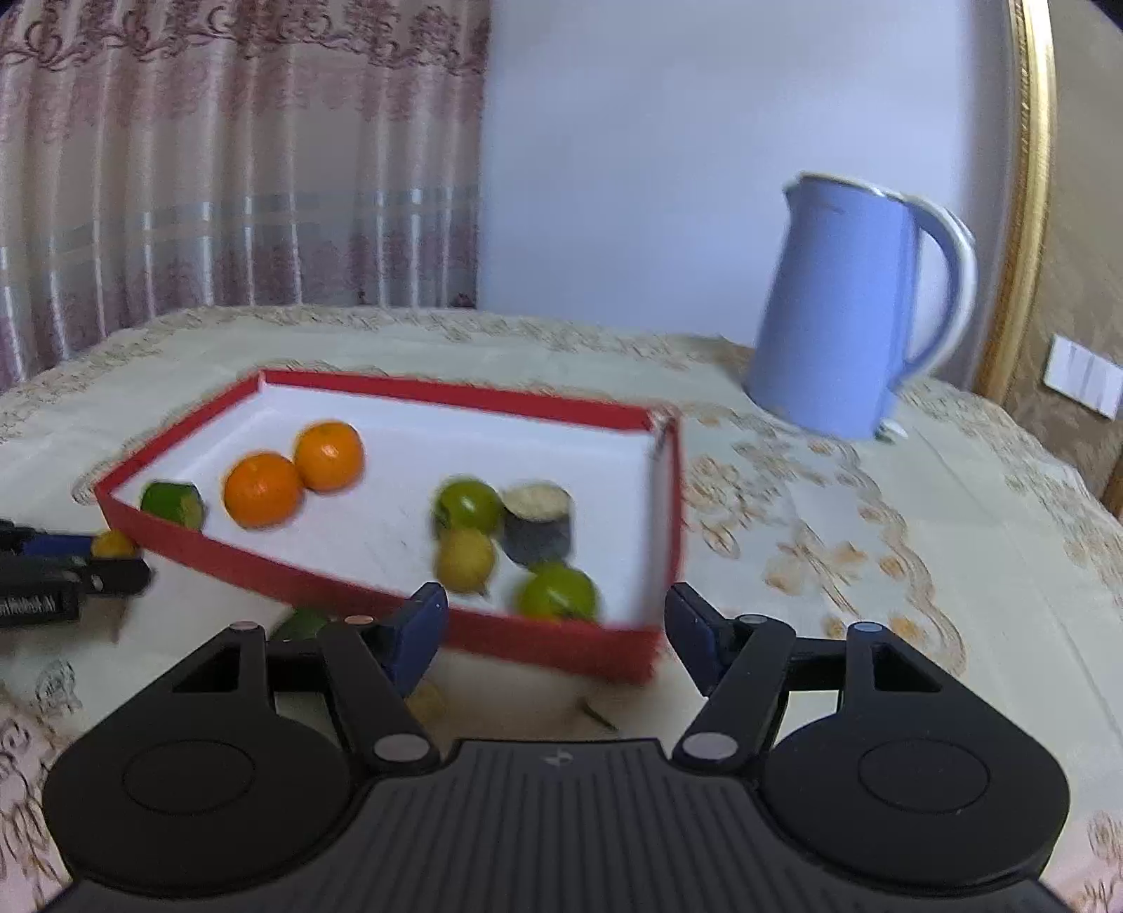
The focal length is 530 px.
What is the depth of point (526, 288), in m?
1.297
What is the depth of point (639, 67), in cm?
90.1
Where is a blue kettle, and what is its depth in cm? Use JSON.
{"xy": [857, 310], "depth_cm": 38.0}
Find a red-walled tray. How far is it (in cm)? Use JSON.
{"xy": [548, 636], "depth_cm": 18.2}
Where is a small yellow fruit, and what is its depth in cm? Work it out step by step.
Position in the image: (465, 559)
Edge pixels: (461, 594), (469, 528)
Apparent size = sqrt((469 - 461)^2 + (594 - 528)^2) = 66 px
True size ≈ 2.9 cm
Distance = focal length * true size / apparent size = 530 * 2.9 / 66 = 23.3 cm
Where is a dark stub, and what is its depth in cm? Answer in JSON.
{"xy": [539, 520], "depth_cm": 23.4}
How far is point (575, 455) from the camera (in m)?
0.344
